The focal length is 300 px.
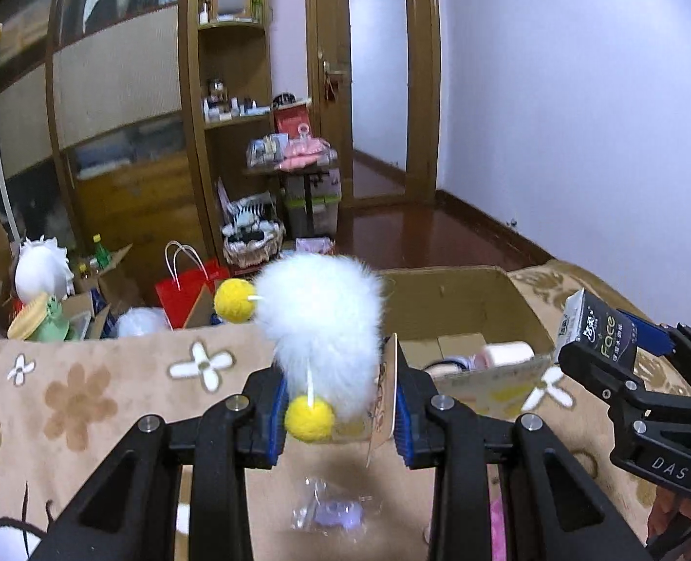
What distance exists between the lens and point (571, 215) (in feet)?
3.619

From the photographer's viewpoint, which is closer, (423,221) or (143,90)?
(143,90)

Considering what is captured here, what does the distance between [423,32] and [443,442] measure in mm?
2258

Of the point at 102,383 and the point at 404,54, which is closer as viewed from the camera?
the point at 102,383

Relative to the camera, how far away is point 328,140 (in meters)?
1.723

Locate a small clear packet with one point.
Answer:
(331, 511)

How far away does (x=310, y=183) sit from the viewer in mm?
1223

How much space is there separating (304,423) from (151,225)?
1419mm

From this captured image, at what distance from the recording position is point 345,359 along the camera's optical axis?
0.084 m

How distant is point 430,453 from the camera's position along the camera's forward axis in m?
0.066

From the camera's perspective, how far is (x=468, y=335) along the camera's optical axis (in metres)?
0.387

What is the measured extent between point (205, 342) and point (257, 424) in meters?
0.374

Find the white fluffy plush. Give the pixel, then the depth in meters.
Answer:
(324,336), 0.082 meters

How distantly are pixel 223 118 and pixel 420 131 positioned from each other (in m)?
1.383

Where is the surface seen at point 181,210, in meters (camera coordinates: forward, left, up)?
(1.167, 0.728, 0.304)

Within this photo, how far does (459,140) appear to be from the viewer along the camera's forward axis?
5.856 ft

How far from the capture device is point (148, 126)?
3.180 feet

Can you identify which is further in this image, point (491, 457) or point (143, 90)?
point (143, 90)

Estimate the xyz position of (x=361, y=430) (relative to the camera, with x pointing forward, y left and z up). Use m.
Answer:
(0.260, -0.015, -0.143)
